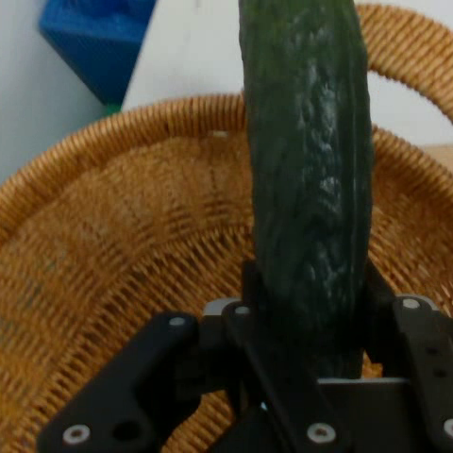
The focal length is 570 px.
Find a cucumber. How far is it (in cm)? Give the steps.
Location: (308, 171)
Edge pixels: (252, 183), (371, 175)
Apparent span = √((371 − 252)² + (183 − 175)²) = 119 px
Actual span ≈ 3.1 cm
Distance from the camera = focal length × actual span / apparent span = 570 × 3.1 / 119 = 14.8 cm
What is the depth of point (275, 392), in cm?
10.6
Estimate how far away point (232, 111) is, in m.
0.254
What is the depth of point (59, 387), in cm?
27.0
